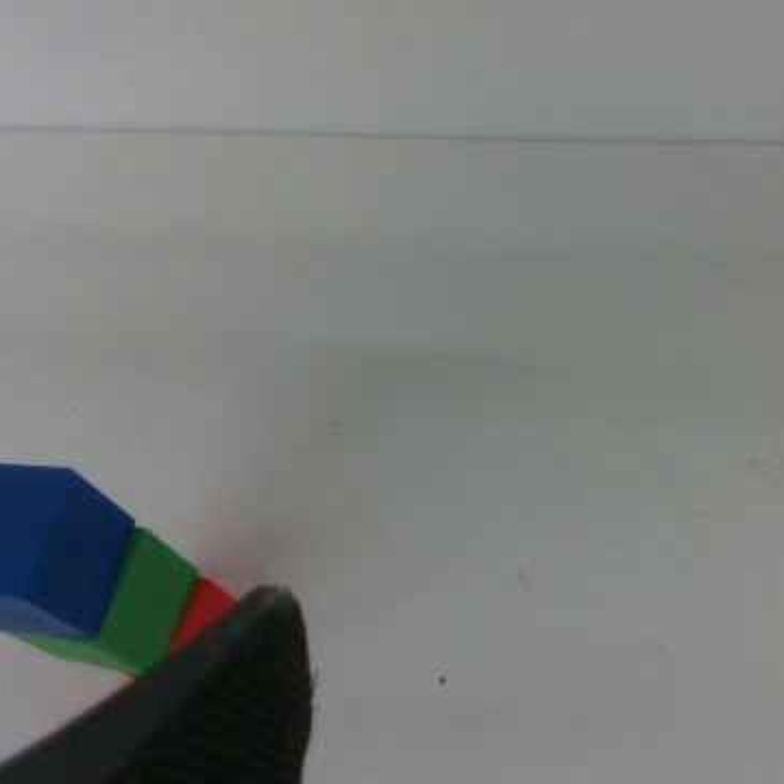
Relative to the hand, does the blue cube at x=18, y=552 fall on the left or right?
Left.
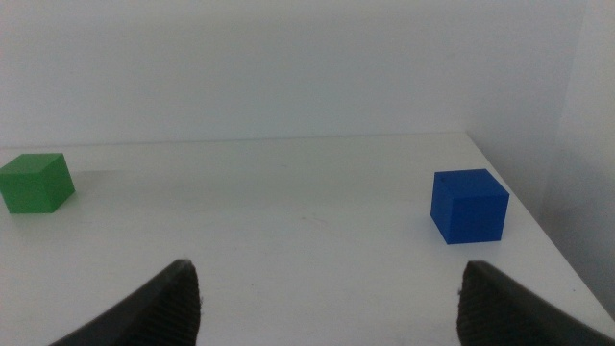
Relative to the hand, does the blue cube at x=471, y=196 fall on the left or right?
Right.
